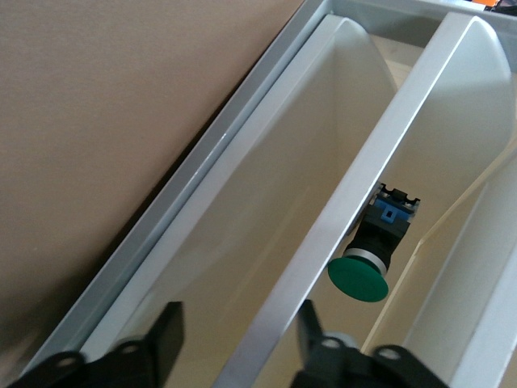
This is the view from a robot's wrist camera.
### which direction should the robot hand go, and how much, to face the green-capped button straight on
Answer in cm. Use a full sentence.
Aligning the claw with the green-capped button in the gripper frame takes 7.3 cm to the right and 0.5 cm up.

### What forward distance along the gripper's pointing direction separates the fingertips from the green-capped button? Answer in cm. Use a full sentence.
Moving straight along its axis, the tool tip reaches the level of the green-capped button after 5.0 cm.

